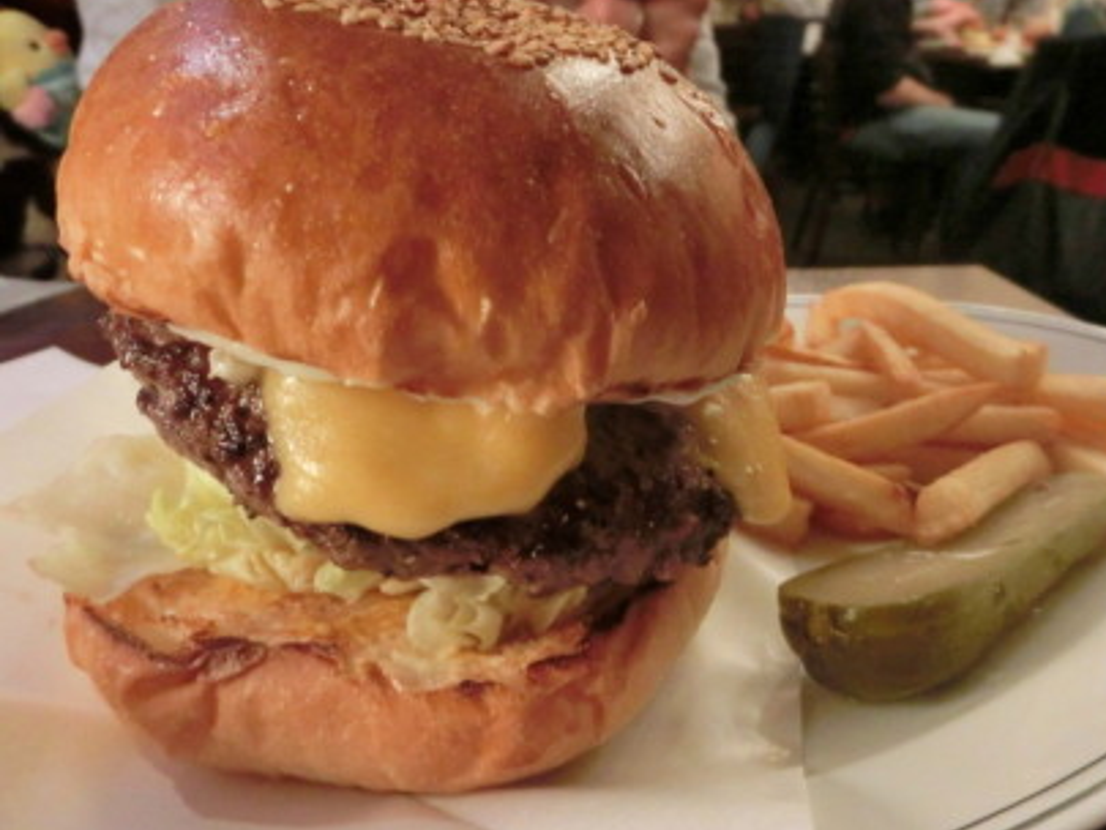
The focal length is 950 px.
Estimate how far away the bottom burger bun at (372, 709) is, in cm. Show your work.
Edges: (61, 626), (715, 597)
Actual span ~ 10.7 cm
Span in pixels = sqrt((715 - 61)**2 + (626 - 597)**2) = 655 px
Distance from the camera = focal length * actual span / span in pixels = 950 * 10.7 / 655 = 15.5 cm
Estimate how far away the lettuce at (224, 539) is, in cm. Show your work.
Edges: (17, 504), (589, 596)
Actual span ~ 8.9 cm
Span in pixels = sqrt((589 - 17)**2 + (596 - 504)**2) = 579 px
Distance from the camera = focal length * actual span / span in pixels = 950 * 8.9 / 579 = 14.6 cm
